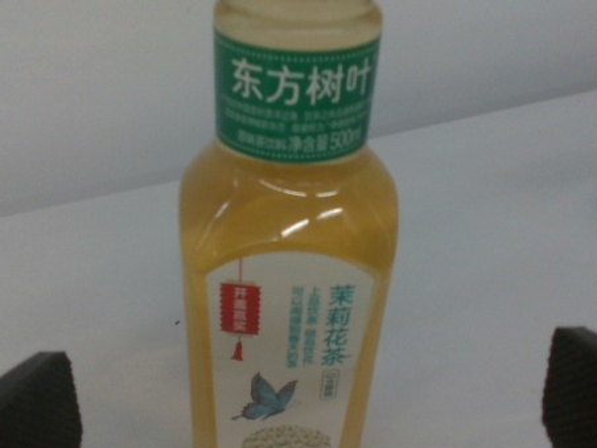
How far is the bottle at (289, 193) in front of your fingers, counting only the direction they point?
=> 5.4 cm
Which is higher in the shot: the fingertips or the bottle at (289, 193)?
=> the bottle at (289, 193)
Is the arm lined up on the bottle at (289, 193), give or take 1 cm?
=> no
